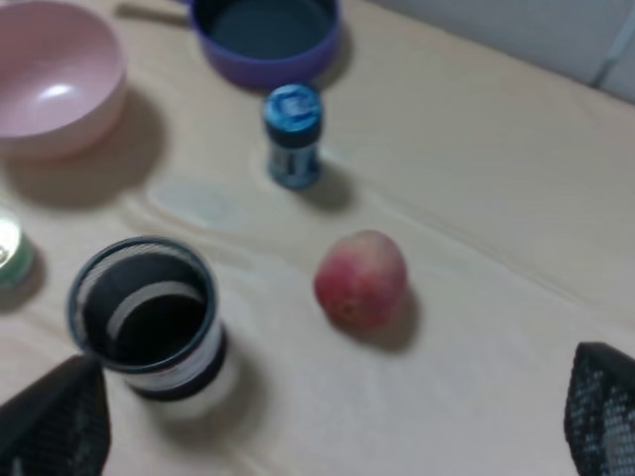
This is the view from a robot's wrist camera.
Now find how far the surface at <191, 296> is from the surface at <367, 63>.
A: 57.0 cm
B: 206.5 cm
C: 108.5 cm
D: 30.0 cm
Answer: D
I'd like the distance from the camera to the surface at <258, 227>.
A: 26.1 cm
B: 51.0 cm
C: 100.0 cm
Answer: B
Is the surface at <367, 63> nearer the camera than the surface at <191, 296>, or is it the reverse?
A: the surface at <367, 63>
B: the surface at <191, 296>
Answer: B
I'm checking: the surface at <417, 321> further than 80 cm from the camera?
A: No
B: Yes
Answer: A
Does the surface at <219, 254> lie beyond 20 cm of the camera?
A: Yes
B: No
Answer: A
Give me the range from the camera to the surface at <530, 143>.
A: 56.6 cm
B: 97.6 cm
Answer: A
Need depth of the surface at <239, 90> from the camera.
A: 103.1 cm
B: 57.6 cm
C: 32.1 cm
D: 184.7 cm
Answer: B
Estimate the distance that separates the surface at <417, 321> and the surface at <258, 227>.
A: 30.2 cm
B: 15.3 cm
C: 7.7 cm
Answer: B
